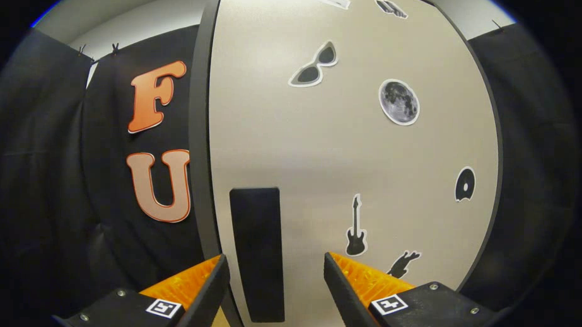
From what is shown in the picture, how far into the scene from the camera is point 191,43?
0.624m

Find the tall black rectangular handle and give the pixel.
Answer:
(257, 253)

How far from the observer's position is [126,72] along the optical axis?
1.985ft

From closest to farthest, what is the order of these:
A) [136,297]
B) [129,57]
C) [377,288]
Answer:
[136,297] → [377,288] → [129,57]

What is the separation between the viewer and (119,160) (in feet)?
2.048

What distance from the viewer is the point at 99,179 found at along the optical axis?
0.604 meters

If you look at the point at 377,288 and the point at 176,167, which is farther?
the point at 176,167

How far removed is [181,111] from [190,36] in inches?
15.65

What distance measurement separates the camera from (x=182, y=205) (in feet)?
2.137

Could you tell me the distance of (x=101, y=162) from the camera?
1.990 ft

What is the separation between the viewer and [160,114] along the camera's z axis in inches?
24.76

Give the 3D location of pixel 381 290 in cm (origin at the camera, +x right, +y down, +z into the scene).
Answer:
(5.0, 7.6, 8.2)

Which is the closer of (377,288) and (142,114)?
(377,288)

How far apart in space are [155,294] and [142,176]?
29.78 inches

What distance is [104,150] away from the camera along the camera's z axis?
0.610 m

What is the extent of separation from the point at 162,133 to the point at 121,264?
721 millimetres

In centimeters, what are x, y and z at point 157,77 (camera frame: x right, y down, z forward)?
(-50.9, -39.4, 61.8)

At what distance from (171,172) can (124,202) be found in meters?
0.297
